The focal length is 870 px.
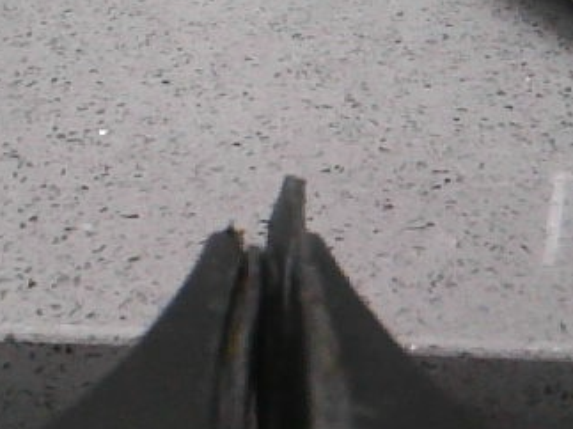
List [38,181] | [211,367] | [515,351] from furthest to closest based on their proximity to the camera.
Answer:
1. [38,181]
2. [515,351]
3. [211,367]

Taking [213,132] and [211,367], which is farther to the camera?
[213,132]

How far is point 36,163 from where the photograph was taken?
0.221 metres

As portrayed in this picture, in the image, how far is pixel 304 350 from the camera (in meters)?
0.086

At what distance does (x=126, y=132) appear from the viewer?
234 mm

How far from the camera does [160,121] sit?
0.784 feet

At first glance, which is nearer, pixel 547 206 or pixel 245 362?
pixel 245 362

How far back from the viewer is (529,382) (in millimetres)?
185

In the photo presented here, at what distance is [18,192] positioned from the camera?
0.697 ft

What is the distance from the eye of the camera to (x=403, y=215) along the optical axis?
0.700ft

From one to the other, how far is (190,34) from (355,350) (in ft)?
0.697

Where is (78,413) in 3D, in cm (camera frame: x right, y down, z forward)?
(-1.5, 1.5, 6.7)

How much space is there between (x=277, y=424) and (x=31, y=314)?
0.100m

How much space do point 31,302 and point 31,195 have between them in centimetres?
3.5

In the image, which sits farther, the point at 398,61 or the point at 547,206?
the point at 398,61

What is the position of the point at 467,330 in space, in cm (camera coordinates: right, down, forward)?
(3.7, 2.4, 18.6)

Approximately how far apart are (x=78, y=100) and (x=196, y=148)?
0.133 feet

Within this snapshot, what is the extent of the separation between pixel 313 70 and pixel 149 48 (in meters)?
0.052

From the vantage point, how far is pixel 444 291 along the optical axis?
0.194 meters

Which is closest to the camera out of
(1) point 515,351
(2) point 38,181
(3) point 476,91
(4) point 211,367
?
(4) point 211,367

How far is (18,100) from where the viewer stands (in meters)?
0.243

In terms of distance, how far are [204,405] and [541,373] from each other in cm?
13.0

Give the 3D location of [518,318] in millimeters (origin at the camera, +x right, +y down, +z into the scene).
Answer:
(49, 21, 190)
